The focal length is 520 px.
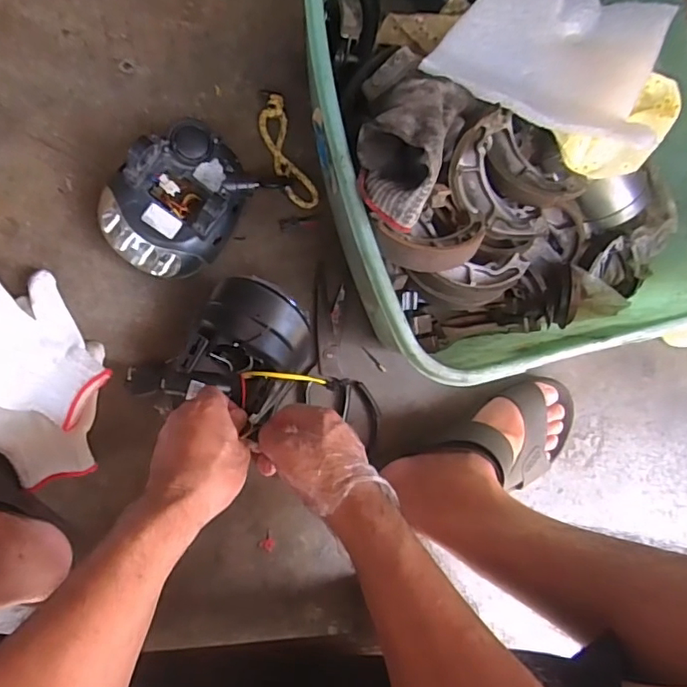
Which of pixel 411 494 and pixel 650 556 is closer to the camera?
pixel 650 556

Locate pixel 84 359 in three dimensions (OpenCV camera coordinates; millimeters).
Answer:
(-251, 16, 493)

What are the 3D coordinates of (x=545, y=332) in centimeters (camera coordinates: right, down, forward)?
(20.2, -1.0, 53.7)

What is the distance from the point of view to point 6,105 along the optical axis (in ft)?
1.699

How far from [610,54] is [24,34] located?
1.841 ft

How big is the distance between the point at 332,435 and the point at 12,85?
48.1 centimetres

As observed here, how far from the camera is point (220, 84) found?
565 millimetres

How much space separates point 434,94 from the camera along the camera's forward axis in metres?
0.408

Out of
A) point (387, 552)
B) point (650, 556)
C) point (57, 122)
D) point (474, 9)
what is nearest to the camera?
point (387, 552)

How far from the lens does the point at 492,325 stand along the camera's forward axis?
1.862 ft

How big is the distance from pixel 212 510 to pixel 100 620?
10.8cm

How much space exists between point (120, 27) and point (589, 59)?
1.503 ft

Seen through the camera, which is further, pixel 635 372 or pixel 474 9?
pixel 635 372

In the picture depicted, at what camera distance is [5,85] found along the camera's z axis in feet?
1.705

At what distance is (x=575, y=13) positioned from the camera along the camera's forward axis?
47.1 centimetres

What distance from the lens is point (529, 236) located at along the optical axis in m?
0.489

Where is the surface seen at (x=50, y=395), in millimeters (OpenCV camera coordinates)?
(-279, 49, 483)

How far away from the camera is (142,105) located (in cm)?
54.5

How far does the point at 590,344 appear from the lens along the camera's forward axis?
1.528 feet

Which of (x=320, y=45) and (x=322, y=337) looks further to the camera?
(x=322, y=337)

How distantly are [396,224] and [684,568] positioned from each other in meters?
0.292

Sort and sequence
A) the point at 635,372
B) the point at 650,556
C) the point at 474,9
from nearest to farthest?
the point at 650,556 < the point at 474,9 < the point at 635,372

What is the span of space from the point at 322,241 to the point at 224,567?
14.39 inches
